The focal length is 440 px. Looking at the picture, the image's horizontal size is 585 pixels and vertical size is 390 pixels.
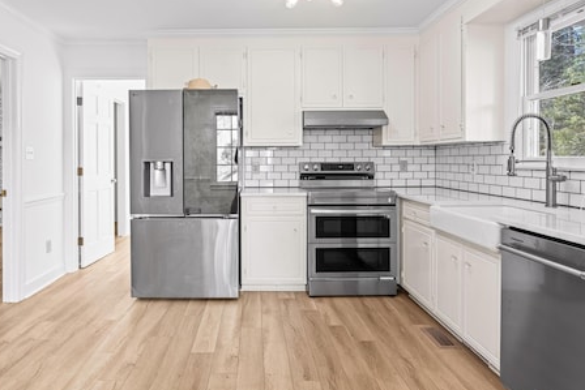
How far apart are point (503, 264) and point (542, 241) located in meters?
0.34

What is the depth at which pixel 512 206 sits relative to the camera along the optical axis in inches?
117

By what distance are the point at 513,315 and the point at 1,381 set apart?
9.05 feet

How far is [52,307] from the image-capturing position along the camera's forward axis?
3588mm

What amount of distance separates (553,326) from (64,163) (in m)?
4.39

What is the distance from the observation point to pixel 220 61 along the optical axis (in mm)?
4167

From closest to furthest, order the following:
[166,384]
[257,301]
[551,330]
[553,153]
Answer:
[551,330] → [166,384] → [553,153] → [257,301]

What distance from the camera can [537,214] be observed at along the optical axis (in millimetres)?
2520

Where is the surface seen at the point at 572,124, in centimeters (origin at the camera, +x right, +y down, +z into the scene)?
(173, -45, 288)

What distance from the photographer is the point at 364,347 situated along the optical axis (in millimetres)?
3003

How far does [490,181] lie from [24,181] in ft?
13.0

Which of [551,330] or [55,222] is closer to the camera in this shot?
[551,330]

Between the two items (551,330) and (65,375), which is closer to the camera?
(551,330)

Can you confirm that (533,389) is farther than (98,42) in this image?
No

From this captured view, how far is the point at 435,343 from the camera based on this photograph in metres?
3.10

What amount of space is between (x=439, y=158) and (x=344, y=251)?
1.50 metres

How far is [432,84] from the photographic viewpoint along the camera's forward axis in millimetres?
4021

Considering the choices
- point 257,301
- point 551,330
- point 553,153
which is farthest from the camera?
point 257,301

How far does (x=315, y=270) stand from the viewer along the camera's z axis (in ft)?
13.2

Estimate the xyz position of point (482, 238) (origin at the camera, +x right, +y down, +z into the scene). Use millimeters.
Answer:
(1019, 227, 2501)

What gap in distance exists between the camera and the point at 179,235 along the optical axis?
3.82 metres

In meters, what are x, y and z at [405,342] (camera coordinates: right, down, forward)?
(0.75, 0.98, 3.10)

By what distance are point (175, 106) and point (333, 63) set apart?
1.61 meters
